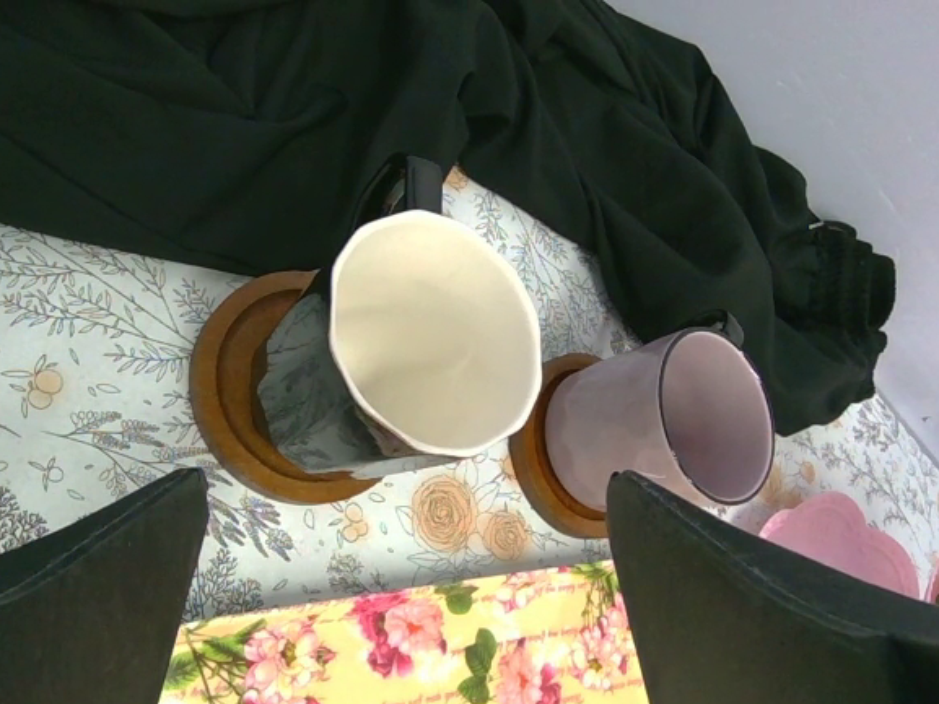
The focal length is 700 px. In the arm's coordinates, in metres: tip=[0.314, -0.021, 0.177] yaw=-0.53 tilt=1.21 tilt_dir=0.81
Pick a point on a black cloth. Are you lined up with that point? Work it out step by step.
Black cloth: pixel (168, 129)
Spot straight below the gripper: (197, 538)
Gap right in the image ≈ -0.035 m
Gap up in the image ≈ 0.165 m
Image right, in the arm's axes = (cos(yaw), sin(yaw)) = (cos(-0.53), sin(-0.53)) = (0.863, -0.506)
Image up, in the arm's axes = (-sin(yaw), cos(yaw)) = (0.506, 0.863)
Move = gap right × image right + gap up × image up = -0.035 × (0.863, -0.506) + 0.165 × (0.506, 0.863) = (0.053, 0.160) m
New position = tip + move = (0.314, -0.021) + (0.053, 0.160) = (0.367, 0.139) m
Distance to move = √(0.053² + 0.160²) = 0.169 m
Lined up (within 0.02 m)? 0.169 ≥ 0.02, so no
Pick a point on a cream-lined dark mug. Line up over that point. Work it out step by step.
Cream-lined dark mug: pixel (397, 386)
Spot straight below the gripper: (197, 538)
Gap right in the image ≈ 0.073 m
Gap up in the image ≈ 0.068 m
Image right, in the arm's axes = (cos(yaw), sin(yaw)) = (cos(-0.53), sin(-0.53)) = (0.863, -0.506)
Image up, in the arm's axes = (-sin(yaw), cos(yaw)) = (0.506, 0.863)
Move = gap right × image right + gap up × image up = 0.073 × (0.863, -0.506) + 0.068 × (0.506, 0.863) = (0.097, 0.022) m
New position = tip + move = (0.314, -0.021) + (0.097, 0.022) = (0.411, 0.001) m
Distance to move = √(0.097² + 0.022²) = 0.099 m
Lined up to begin with (within 0.02 m)? 0.099 ≥ 0.02, so no
